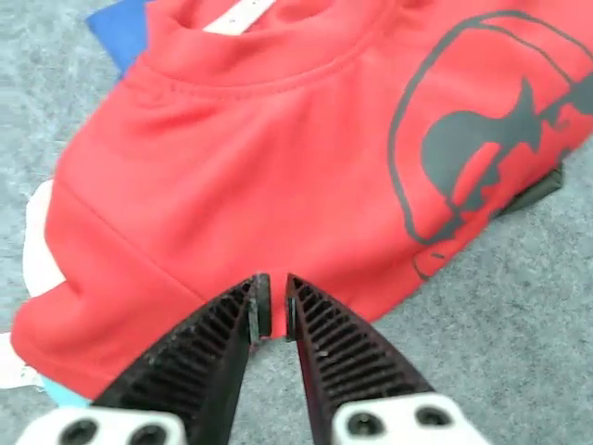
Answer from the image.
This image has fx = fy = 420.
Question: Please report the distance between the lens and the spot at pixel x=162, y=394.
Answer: about 83 millimeters

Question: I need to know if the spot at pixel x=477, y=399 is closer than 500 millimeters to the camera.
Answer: yes

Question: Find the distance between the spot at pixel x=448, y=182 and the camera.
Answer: about 192 millimeters

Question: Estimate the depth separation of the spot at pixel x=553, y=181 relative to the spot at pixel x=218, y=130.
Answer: about 36 millimeters

